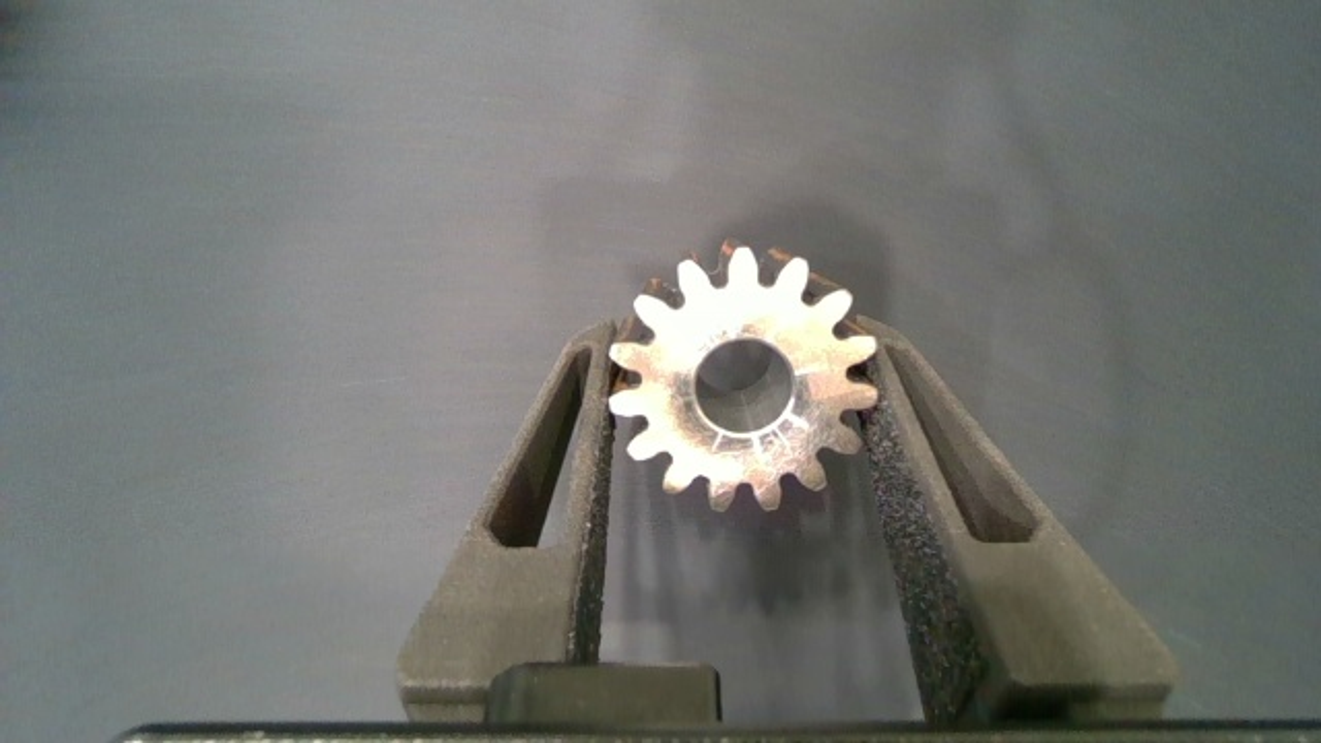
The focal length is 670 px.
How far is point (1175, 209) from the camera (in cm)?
15.2
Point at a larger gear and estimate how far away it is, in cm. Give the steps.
Position in the image: (713, 411)
Edges: (743, 248), (743, 481)
Size in the image = 481 − 248 = 233 px
Real size ≈ 3.6 cm
Depth = focal length × real size ÷ size in the image = 670 × 3.6 ÷ 233 = 10.4 cm
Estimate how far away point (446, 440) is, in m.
0.175
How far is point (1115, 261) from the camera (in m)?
0.155
